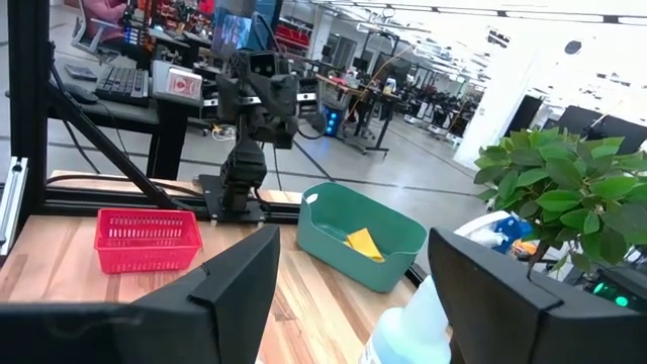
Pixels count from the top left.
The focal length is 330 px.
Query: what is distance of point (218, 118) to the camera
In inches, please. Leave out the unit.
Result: 18.9
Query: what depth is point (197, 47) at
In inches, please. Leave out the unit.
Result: 128.5
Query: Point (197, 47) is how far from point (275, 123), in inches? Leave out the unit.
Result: 128.4
